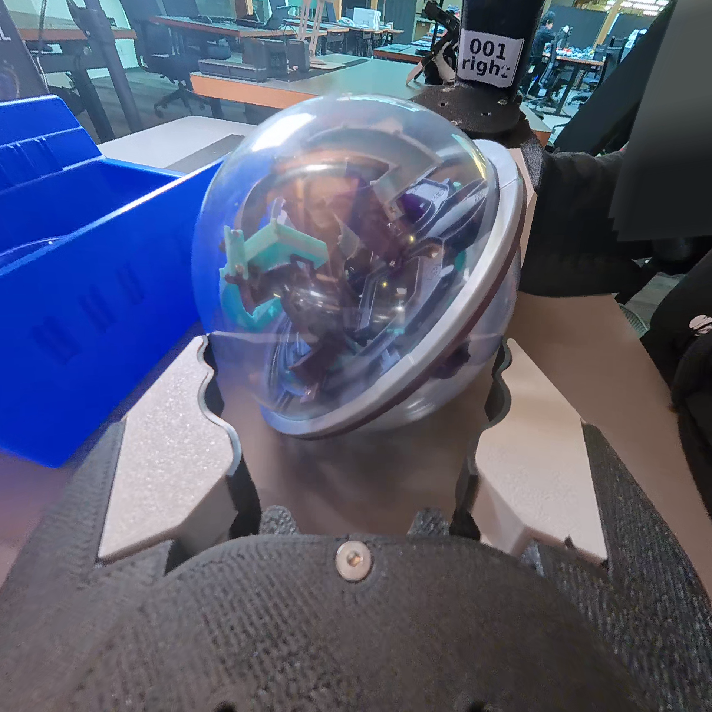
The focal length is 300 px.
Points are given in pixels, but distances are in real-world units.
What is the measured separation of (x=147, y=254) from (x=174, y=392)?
4.94 inches

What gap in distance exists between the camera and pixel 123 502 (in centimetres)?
6.2

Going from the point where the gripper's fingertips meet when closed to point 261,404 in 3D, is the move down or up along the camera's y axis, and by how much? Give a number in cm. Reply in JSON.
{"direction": "down", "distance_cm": 3.4}

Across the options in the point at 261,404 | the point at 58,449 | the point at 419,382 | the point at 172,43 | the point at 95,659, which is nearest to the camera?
the point at 95,659

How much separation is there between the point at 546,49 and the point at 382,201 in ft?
24.52

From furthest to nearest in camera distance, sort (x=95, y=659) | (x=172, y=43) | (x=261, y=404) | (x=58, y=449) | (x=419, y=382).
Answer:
(x=172, y=43) → (x=58, y=449) → (x=261, y=404) → (x=419, y=382) → (x=95, y=659)

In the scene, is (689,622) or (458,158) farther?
(458,158)

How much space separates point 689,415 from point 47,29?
7.442ft

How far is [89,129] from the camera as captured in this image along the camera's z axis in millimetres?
2590

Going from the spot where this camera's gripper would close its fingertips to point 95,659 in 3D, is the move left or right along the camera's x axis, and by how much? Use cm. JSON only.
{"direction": "left", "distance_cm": 3.5}

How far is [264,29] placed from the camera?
8.977ft

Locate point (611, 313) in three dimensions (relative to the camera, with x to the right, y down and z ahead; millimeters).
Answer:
(262, -44, 306)

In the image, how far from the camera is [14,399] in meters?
0.13

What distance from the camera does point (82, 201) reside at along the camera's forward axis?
1.013 feet

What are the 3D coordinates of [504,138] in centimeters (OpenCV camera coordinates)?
(9.7, -14.2, 19.5)

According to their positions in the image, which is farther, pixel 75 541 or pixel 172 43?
pixel 172 43

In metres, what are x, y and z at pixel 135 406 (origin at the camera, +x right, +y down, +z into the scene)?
(-0.063, 0.015, 0.086)

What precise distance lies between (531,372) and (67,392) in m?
0.21

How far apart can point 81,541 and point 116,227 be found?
150mm

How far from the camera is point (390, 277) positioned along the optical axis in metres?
0.10

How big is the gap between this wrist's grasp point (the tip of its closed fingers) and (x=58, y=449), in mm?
166

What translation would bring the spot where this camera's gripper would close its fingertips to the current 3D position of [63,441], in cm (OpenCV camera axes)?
(-15.3, 5.9, 0.4)

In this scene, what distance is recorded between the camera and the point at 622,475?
6.9 cm

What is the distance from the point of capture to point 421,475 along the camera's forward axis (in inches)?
6.98

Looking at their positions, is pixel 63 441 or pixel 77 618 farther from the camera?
pixel 63 441

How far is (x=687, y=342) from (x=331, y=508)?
29.0 centimetres

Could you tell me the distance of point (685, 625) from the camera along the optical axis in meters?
0.05
